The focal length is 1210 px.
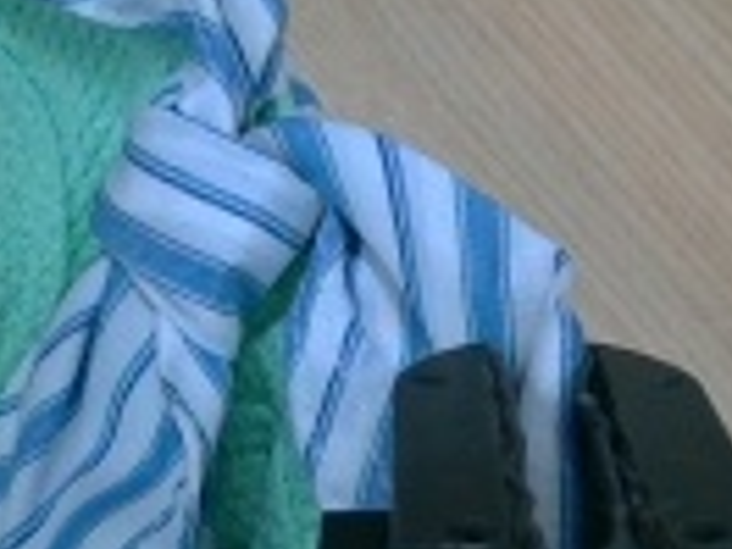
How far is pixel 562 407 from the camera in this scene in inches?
3.63

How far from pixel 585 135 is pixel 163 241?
0.100 metres

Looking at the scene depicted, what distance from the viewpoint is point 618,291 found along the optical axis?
6.88 inches

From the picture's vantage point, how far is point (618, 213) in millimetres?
180

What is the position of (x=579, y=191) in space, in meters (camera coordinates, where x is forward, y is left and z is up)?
(0.182, -0.033, 0.012)

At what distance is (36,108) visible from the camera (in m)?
0.145

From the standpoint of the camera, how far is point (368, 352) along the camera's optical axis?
0.098 m

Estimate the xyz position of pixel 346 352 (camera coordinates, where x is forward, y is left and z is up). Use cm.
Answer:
(9.8, 0.1, -0.6)

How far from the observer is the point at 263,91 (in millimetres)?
109

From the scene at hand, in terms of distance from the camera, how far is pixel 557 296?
92 millimetres

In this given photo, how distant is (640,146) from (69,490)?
0.111m

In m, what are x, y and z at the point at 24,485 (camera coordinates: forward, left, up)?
(0.112, 0.031, -0.020)

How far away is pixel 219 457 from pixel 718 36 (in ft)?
0.409

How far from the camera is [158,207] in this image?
101 millimetres

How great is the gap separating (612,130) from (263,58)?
0.298 ft

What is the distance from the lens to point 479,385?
0.293 feet
